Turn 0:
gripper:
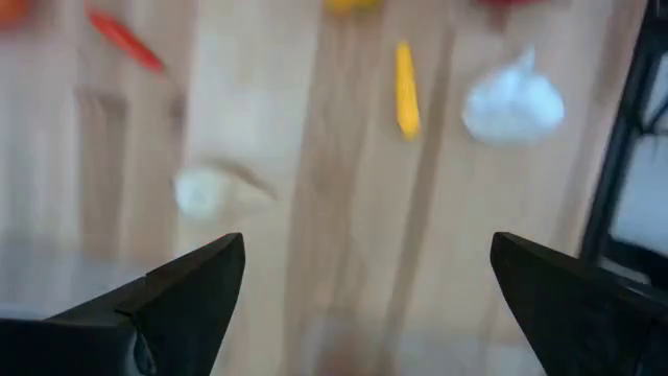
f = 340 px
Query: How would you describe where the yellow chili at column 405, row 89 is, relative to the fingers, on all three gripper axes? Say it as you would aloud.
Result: Right thirty-eight millimetres, then up forty-two millimetres, then forward one hundred fifty-three millimetres.
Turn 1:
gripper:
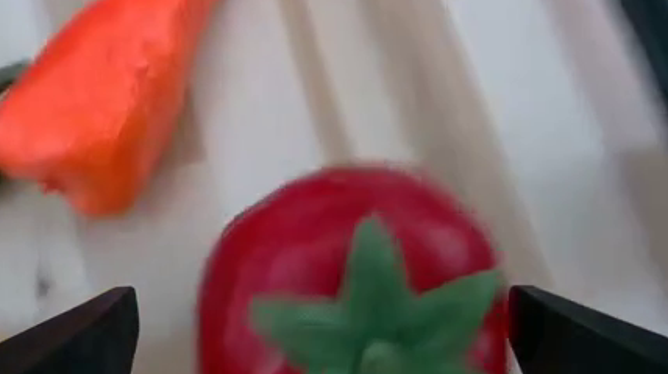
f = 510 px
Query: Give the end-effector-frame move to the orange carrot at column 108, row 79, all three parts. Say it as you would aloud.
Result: Left fifty millimetres, then up forty-seven millimetres, then forward twenty-seven millimetres.
